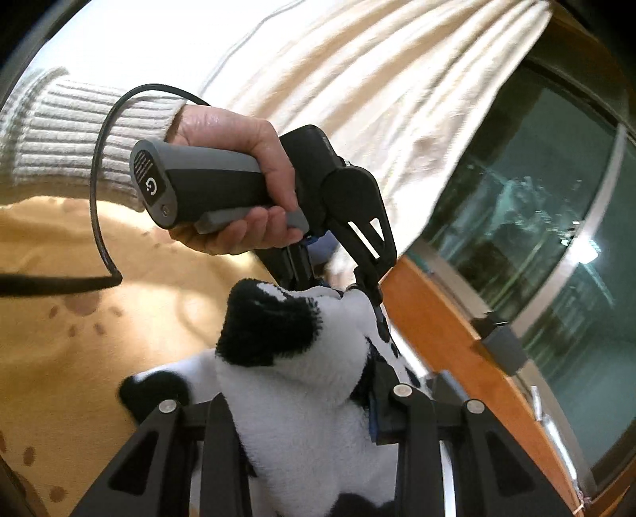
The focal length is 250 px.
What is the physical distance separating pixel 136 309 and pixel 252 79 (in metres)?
0.898

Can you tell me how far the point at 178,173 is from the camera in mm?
83

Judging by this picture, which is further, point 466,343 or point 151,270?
point 466,343

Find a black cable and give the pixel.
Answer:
[95,210]

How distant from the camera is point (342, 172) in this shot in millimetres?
159

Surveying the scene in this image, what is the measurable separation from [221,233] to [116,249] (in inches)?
6.03

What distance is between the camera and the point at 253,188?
0.431 ft

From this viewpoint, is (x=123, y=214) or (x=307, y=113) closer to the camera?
(x=123, y=214)

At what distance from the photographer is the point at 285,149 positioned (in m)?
0.155

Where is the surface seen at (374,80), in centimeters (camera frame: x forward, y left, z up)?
(50.0, -14.3, 51.6)

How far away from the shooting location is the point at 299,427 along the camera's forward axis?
6.7 centimetres

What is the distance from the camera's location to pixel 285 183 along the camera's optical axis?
14.4cm

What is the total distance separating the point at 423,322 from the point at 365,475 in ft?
1.342

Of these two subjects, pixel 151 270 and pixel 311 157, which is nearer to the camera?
pixel 311 157

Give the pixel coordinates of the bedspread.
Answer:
(80, 338)

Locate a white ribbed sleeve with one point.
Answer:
[64, 131]

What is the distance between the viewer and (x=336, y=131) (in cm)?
60.5

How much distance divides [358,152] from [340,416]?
2.061ft

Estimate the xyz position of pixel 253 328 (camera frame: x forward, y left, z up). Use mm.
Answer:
(66, 19, -16)

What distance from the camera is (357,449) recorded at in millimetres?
73
